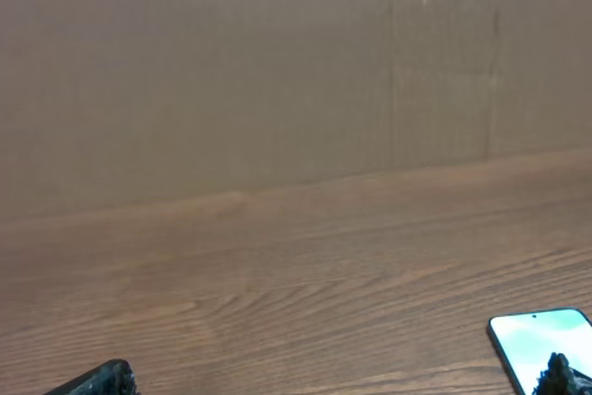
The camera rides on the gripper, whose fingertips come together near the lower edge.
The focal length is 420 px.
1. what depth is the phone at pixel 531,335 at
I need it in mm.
about 314 mm
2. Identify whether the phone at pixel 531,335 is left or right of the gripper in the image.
right
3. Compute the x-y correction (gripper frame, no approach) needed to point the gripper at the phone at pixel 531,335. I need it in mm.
right 141 mm / down 134 mm
